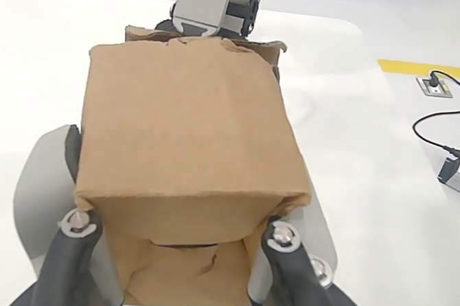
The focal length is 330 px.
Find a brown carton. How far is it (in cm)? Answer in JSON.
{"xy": [189, 149], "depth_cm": 9.8}
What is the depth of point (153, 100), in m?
0.11
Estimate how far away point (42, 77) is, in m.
0.39
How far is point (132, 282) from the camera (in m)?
0.12
